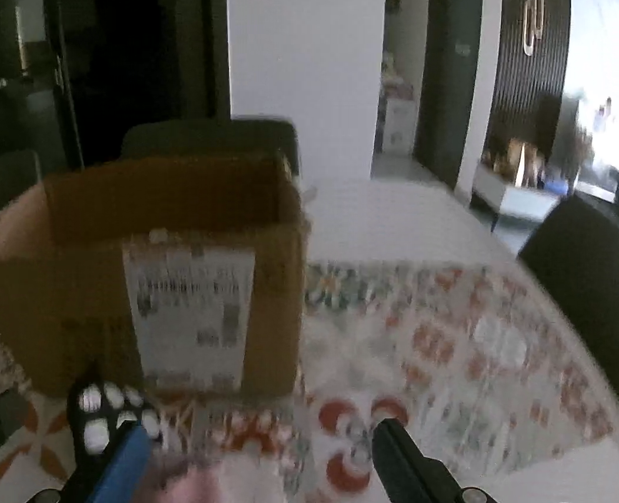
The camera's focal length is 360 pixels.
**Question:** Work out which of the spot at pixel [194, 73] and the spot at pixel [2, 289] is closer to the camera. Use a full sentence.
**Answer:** Checking the spot at pixel [194, 73] against the spot at pixel [2, 289], the one with less depth is the spot at pixel [2, 289].

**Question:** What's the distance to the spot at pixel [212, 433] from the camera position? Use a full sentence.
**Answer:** Seen from the camera, the spot at pixel [212, 433] lies at a depth of 0.24 m.

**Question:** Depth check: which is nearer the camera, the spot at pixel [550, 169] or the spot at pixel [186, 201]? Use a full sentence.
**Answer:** Between the spot at pixel [550, 169] and the spot at pixel [186, 201], the one that comes first in depth is the spot at pixel [186, 201].

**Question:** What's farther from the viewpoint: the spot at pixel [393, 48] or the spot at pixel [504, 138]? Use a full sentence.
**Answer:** Between the spot at pixel [393, 48] and the spot at pixel [504, 138], the greater distance from the camera belongs to the spot at pixel [393, 48].

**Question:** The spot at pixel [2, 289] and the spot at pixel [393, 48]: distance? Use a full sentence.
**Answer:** Measured in 3D, the distance from the spot at pixel [2, 289] to the spot at pixel [393, 48] is 4.14 m.

